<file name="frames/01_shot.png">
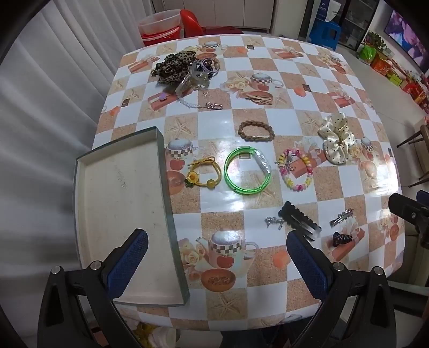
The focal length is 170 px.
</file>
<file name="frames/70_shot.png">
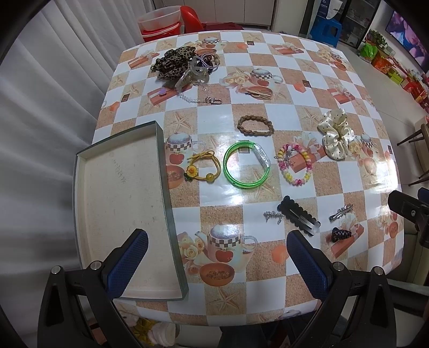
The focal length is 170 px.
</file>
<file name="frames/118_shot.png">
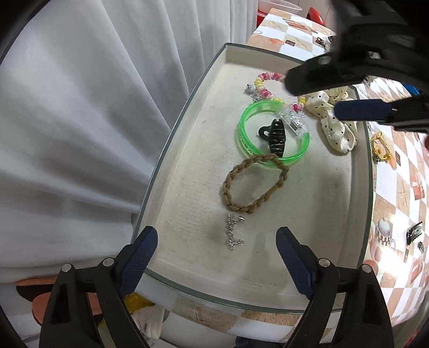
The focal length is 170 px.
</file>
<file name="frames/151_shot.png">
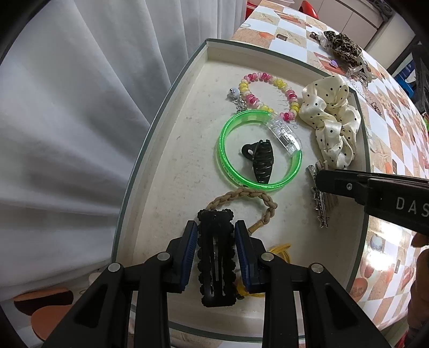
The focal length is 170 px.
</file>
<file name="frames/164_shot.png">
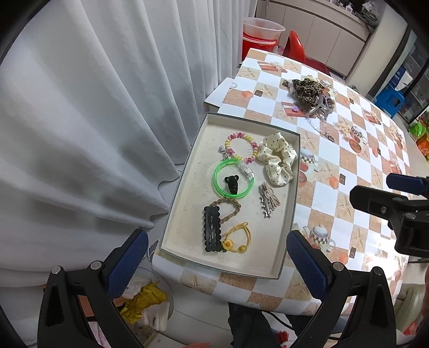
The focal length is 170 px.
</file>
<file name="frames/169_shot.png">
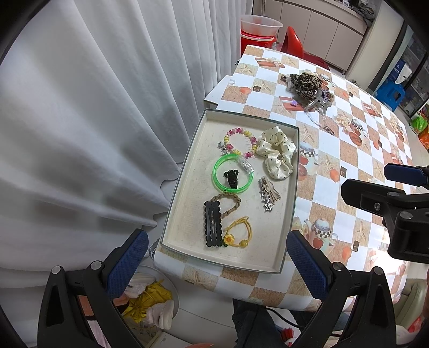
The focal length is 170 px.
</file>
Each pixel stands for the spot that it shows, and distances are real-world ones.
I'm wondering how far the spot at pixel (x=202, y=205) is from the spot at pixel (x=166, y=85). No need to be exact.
Approximately 422 millimeters
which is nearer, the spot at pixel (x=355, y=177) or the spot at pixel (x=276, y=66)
The spot at pixel (x=355, y=177)
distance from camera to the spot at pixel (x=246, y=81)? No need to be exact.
Approximately 407 millimeters
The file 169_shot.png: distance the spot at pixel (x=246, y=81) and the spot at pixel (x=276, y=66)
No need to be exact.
Approximately 147 millimeters
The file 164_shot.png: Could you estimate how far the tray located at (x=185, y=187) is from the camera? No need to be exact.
Approximately 322 millimeters
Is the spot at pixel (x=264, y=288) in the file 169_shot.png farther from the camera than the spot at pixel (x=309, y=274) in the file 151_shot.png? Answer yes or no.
Yes
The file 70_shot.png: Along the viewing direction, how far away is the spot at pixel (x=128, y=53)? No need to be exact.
Approximately 365 millimeters
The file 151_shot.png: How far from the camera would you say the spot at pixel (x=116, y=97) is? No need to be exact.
Approximately 311 millimeters
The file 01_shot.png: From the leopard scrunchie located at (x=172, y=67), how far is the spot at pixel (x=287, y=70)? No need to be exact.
Approximately 287 millimeters
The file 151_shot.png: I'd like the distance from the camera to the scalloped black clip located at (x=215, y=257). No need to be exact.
Approximately 119 millimeters
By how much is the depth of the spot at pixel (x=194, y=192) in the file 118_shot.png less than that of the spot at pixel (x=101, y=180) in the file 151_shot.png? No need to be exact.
191 millimeters
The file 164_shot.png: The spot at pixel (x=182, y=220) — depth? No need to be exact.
Approximately 304 millimeters
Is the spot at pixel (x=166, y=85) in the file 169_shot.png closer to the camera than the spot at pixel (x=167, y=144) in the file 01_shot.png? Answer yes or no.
No
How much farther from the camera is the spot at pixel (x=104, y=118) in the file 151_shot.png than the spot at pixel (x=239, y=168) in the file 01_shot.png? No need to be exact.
68 millimeters
